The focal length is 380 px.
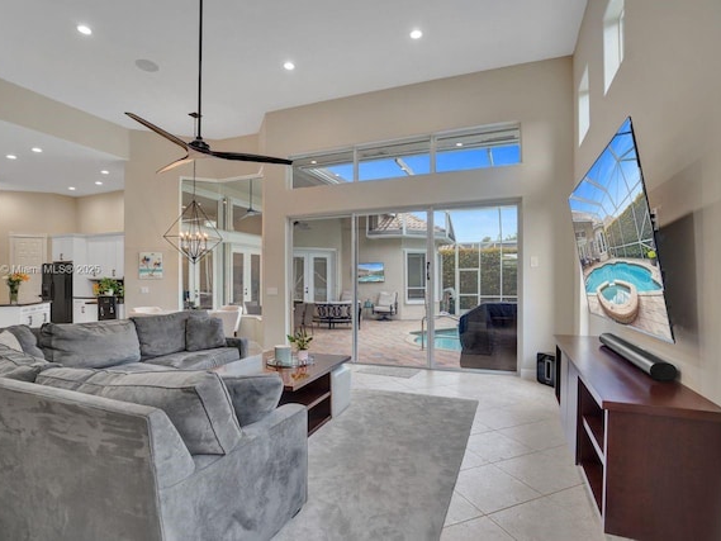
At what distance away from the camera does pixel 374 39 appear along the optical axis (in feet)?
14.6

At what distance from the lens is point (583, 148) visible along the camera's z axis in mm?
4289

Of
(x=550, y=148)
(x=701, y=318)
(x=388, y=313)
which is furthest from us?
(x=388, y=313)

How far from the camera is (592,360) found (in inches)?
102

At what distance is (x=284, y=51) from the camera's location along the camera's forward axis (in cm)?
463

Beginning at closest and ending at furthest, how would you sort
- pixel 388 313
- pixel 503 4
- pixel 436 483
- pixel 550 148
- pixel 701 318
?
pixel 701 318
pixel 436 483
pixel 503 4
pixel 550 148
pixel 388 313

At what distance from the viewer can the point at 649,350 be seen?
2.48m

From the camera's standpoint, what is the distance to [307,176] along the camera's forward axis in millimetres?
6248

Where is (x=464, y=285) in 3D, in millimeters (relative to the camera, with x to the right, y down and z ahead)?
(1424, 209, 5315)

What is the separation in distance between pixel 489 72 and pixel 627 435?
4.82 metres

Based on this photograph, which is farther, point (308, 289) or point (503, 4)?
point (308, 289)

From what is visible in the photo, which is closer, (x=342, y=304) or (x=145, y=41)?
(x=145, y=41)

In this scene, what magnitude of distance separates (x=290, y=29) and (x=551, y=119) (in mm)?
3317

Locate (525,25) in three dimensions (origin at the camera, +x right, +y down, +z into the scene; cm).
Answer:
(181, -269, 427)

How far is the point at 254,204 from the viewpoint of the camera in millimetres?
8349

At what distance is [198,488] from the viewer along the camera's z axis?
1395mm

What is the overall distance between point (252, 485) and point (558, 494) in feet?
5.96

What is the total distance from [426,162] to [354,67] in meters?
1.60

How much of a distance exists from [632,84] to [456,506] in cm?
302

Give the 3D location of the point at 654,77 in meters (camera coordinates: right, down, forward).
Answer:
(1.78, -1.17, 2.38)

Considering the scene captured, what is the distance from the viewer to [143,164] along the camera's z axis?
23.1 ft

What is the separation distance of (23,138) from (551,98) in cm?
777

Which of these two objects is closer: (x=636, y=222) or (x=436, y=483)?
(x=636, y=222)
